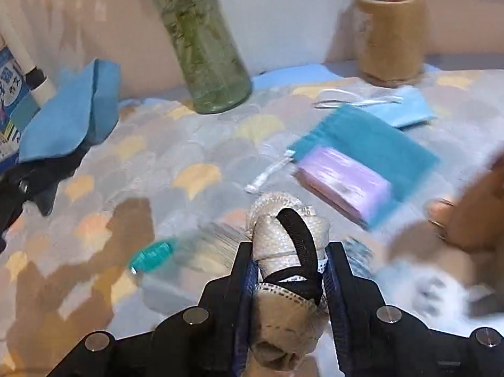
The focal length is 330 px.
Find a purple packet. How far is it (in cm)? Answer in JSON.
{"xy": [344, 185], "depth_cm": 27.7}
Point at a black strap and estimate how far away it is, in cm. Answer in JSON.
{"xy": [303, 241], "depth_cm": 11.7}
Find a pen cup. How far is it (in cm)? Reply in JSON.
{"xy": [388, 36], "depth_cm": 34.3}
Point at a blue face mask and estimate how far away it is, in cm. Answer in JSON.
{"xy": [406, 107], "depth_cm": 32.9}
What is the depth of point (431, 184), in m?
0.282
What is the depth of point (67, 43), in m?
0.449
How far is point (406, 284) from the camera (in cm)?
18.3
